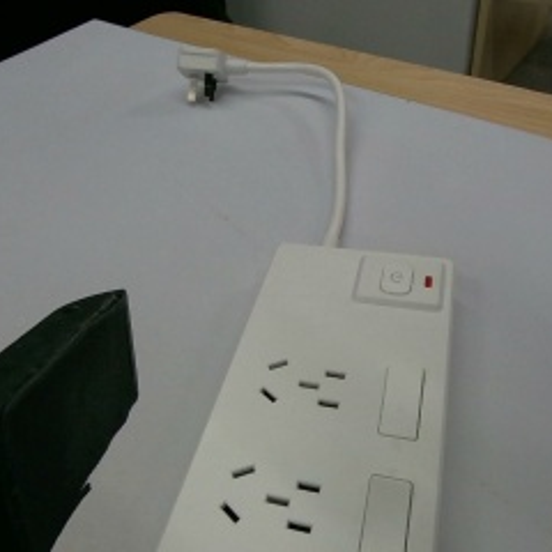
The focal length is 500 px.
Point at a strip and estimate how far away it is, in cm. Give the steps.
Location: (323, 392)
Opposite edges: (220, 397), (444, 418)
Span in pixels = √((444 − 220)² + (418 − 397)²) = 225 px
Physical span ≈ 8.3 cm
Distance = focal length × physical span / span in pixels = 500 × 8.3 / 225 = 18.4 cm
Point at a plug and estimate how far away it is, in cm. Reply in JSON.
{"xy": [201, 67], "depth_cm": 38.3}
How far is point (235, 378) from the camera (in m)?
0.20
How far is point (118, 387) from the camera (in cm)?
8.4
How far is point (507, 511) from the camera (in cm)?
17.7
